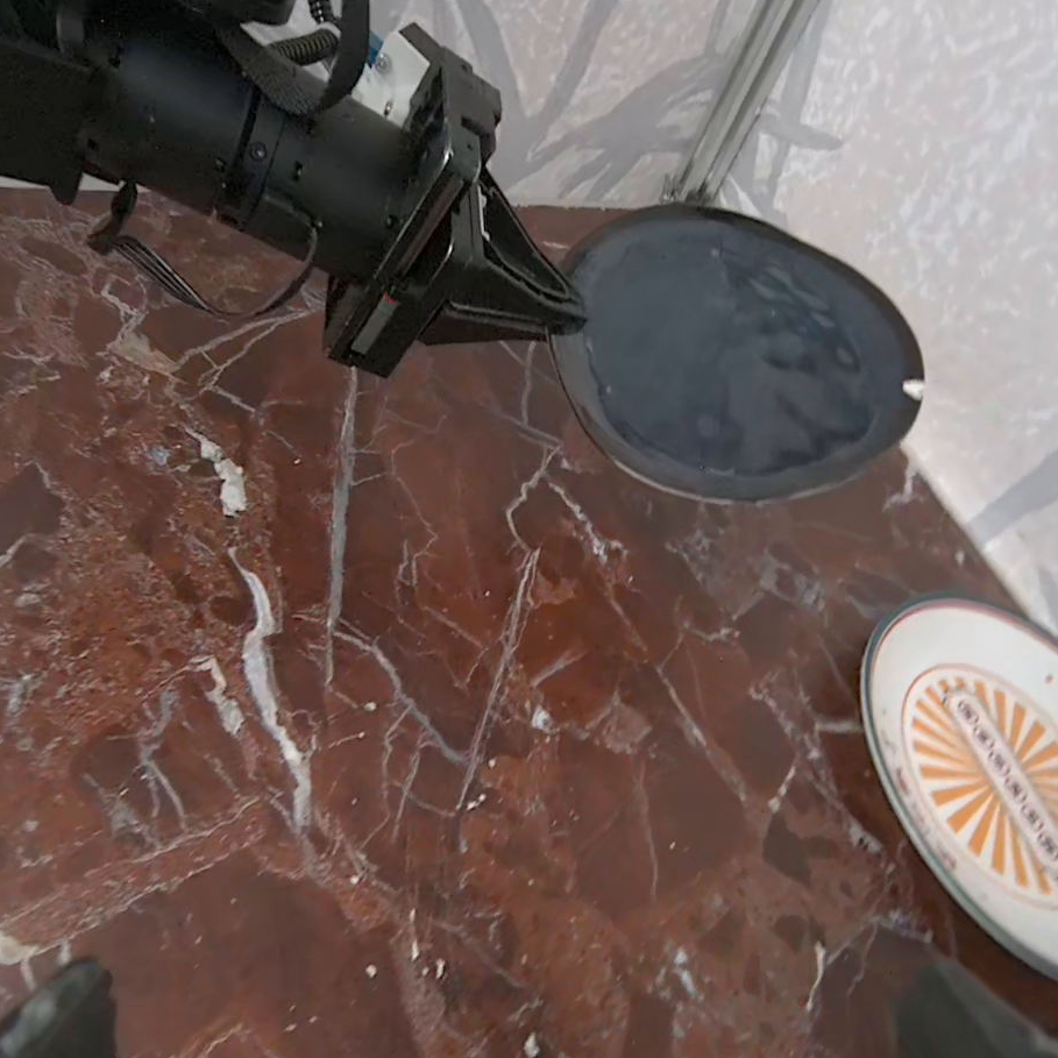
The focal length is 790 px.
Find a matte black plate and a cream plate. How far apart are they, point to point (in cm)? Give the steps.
Matte black plate: at (741, 363), depth ~ 34.7 cm
Cream plate: at (1029, 781), depth ~ 42.6 cm
Offset in the image plane ~ 26.6 cm
Depth offset = 42.6 - 34.7 = 7.9 cm
Straight-line distance = sqrt(offset in the image plane**2 + depth offset**2) = sqrt(26.6**2 + 7.9**2) = 27.7 cm
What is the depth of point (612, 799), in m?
0.35
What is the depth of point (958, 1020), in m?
0.08
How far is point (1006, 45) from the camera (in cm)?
51.6
